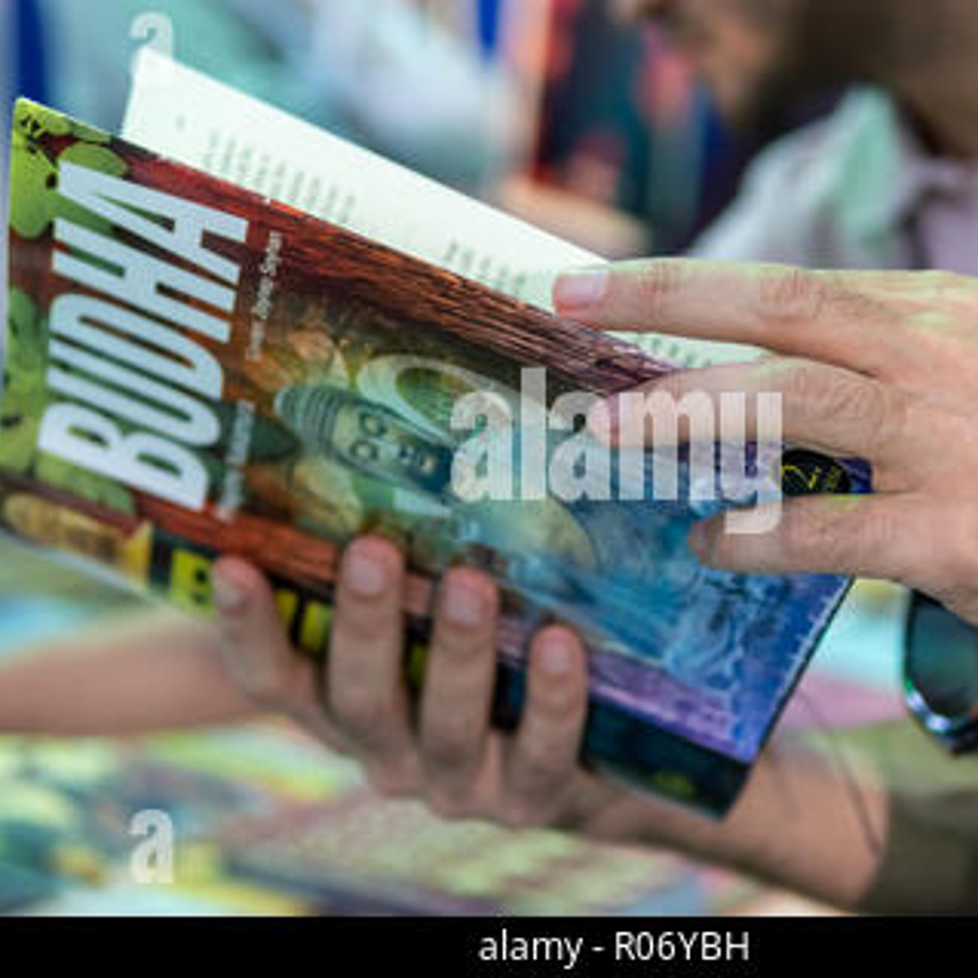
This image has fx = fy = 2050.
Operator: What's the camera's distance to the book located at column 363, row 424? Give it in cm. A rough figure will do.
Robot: Its depth is about 49 centimetres.
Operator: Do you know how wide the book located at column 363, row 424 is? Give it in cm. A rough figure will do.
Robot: I'd say 12 centimetres.
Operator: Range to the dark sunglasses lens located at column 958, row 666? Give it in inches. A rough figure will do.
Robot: It's 21 inches away.
